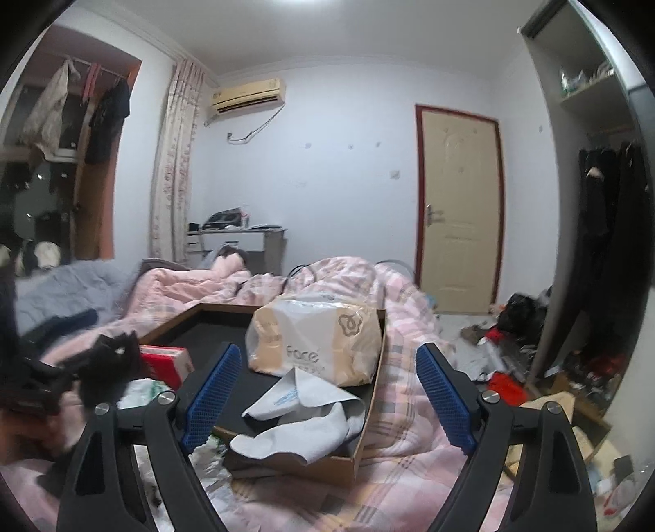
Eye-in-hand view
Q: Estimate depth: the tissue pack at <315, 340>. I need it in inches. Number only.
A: 9.4
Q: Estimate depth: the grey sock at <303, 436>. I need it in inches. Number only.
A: 5.3
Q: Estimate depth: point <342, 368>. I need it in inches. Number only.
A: 9.0
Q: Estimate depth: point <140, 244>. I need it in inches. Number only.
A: 62.2
